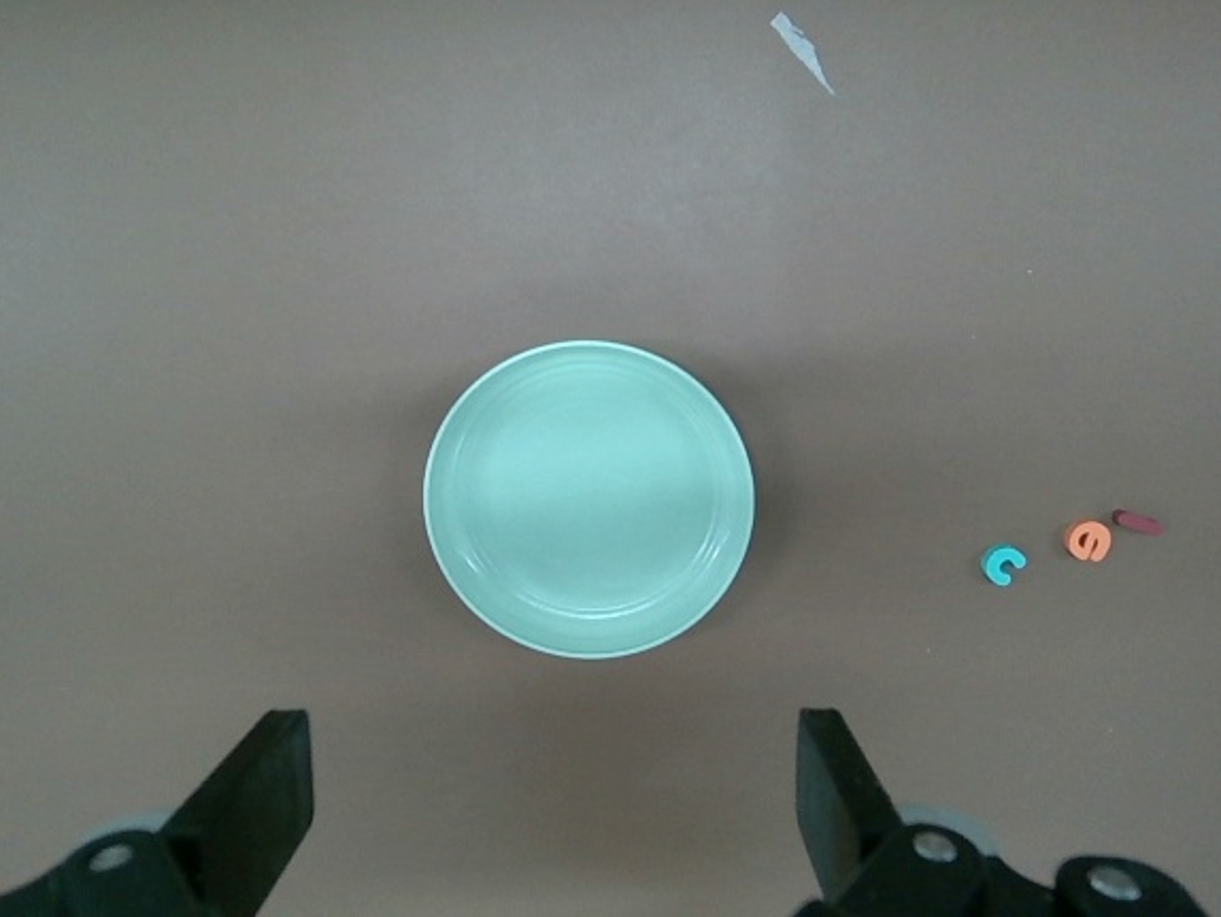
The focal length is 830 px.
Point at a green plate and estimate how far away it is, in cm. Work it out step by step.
Location: (590, 481)
Edge pixels: (474, 385), (702, 613)
Span in pixels = √((702 − 474)² + (613 − 385)²) = 322 px
Real span ≈ 19.6 cm
Distance from the camera = focal length × real span ÷ span in pixels = 830 × 19.6 ÷ 322 = 50.5 cm
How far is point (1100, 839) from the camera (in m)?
0.552
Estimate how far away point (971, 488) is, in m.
0.510
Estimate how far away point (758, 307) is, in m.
0.494
